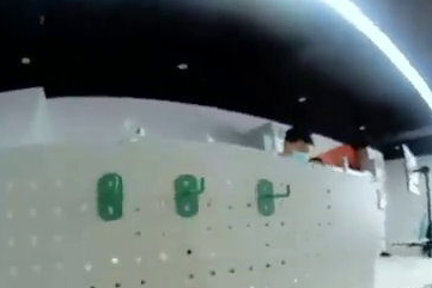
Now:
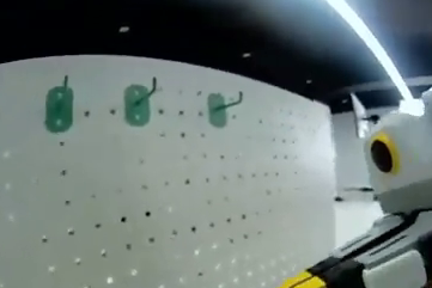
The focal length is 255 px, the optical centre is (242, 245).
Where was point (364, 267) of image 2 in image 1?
moved
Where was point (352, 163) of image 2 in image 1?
[402, 213]
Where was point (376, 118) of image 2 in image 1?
[426, 171]
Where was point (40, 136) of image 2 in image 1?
[90, 221]
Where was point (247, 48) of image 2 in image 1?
[302, 93]
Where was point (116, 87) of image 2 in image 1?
[166, 177]
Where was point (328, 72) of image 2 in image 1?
[381, 119]
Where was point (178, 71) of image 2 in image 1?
[228, 156]
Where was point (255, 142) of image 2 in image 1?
[300, 227]
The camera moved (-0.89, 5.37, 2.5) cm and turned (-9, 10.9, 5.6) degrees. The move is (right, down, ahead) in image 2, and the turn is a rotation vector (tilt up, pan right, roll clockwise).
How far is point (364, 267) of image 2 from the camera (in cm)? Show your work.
Same point in image 1: it moved, so can't triangulate
Estimated depth ~ 11.5 cm
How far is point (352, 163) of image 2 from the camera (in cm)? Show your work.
Same point in image 1: (402, 213)
Lens distortion: too large to triangulate
Estimated depth ~ 457.4 cm
